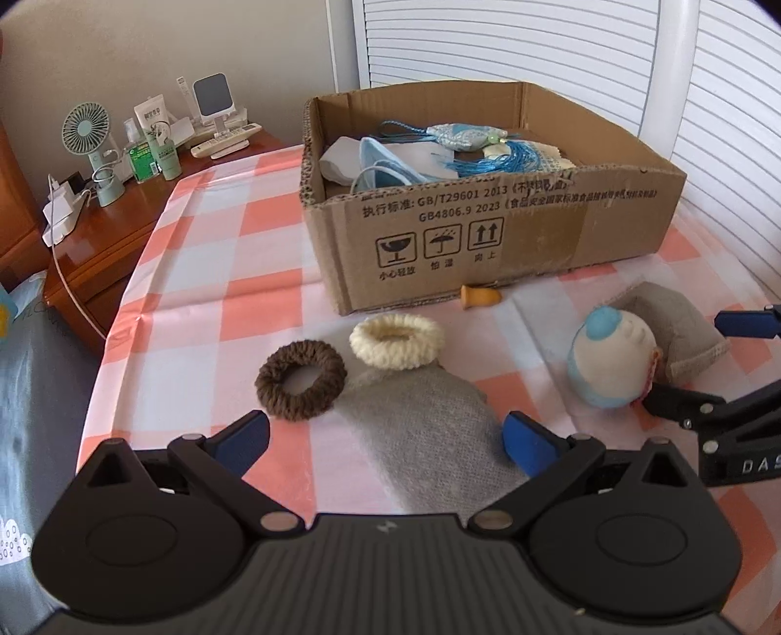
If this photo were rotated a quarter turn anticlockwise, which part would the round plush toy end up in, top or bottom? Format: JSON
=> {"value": "top"}
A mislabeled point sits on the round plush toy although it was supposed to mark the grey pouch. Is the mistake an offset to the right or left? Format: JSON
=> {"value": "right"}
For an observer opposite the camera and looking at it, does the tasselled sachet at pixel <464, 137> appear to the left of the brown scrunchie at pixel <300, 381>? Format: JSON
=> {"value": "yes"}
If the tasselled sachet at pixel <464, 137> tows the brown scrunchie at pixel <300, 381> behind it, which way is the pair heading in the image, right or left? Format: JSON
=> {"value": "right"}
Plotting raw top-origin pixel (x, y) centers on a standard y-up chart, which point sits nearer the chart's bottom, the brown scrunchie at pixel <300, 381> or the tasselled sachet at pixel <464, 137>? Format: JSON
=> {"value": "the tasselled sachet"}
